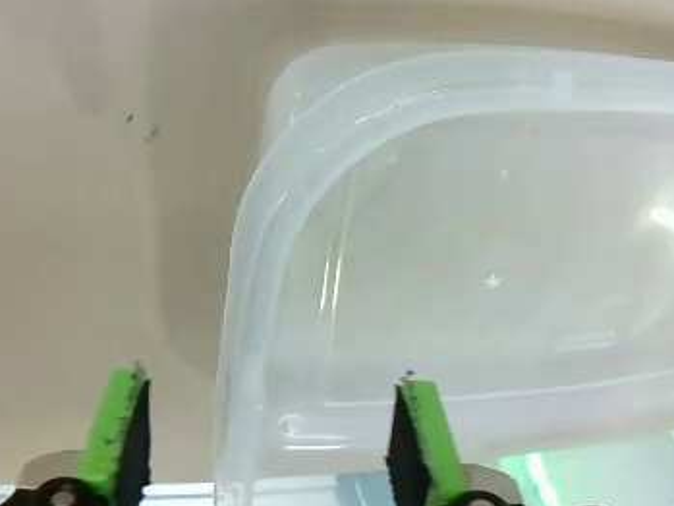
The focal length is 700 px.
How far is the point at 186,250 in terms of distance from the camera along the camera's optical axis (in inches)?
8.68

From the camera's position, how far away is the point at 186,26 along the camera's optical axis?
185 mm

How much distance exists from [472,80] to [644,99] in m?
0.072

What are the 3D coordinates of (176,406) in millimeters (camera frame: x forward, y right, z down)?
(252, -59, 58)

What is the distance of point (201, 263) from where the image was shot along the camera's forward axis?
0.224 meters

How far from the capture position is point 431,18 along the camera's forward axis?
0.661ft

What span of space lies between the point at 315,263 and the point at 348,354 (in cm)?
4.2

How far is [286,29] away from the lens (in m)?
0.193

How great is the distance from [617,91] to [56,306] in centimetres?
20.5

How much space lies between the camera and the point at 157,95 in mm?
193

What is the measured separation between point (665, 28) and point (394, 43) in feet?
0.338

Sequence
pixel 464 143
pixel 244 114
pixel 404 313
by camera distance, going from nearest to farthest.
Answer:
pixel 244 114, pixel 464 143, pixel 404 313

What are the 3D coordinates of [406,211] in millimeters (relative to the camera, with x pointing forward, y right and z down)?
(232, 23, -14)

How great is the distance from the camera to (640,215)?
25.8 centimetres

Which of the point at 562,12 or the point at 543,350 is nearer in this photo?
the point at 562,12

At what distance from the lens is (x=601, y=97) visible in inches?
9.00

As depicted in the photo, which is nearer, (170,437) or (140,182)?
(140,182)

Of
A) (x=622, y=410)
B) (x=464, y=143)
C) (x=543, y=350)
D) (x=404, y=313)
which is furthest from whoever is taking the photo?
(x=622, y=410)

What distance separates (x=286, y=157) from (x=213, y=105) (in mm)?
28

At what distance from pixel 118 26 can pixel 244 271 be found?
3.49 inches

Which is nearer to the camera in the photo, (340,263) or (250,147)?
(250,147)

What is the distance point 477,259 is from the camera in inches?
9.81

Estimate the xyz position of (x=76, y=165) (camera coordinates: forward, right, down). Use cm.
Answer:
(19.7, -7.7, -2.6)
